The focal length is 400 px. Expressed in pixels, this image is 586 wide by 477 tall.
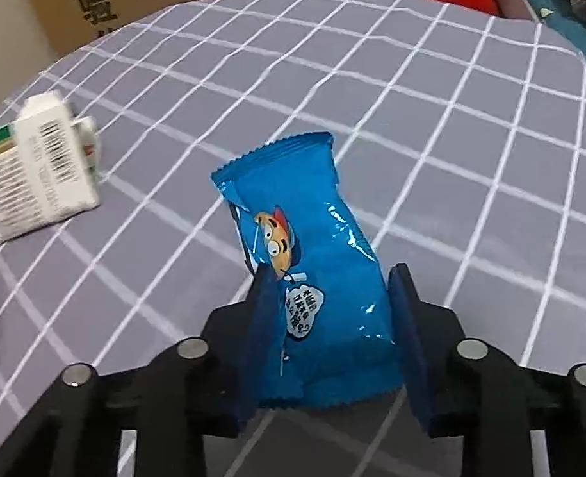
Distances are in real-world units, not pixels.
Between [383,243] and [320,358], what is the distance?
0.051 m

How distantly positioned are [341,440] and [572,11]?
949mm

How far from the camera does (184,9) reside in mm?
266

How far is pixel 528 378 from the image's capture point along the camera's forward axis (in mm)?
72

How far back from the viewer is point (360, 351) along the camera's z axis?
11.0 centimetres

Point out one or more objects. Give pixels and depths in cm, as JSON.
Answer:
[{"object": "checked table", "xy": [460, 90], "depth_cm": 17.6}, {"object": "white carton", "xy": [31, 173], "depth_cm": 15.9}, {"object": "blue snack wrapper", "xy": [306, 243], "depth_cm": 12.6}]

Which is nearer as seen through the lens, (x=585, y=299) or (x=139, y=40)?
(x=585, y=299)

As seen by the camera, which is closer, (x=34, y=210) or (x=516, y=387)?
(x=516, y=387)

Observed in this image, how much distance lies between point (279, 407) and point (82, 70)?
26.9cm

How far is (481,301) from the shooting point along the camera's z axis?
0.406ft

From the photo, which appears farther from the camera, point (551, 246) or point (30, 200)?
point (30, 200)

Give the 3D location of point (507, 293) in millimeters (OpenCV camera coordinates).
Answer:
(74, 21, 123)

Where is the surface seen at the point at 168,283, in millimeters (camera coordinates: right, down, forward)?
(-49, 18, 149)

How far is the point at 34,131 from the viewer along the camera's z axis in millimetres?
155

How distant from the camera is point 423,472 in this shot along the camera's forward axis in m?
0.101

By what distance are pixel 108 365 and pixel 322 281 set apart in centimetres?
8.9

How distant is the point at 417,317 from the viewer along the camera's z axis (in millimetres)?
95

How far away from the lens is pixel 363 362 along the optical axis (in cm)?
11.0
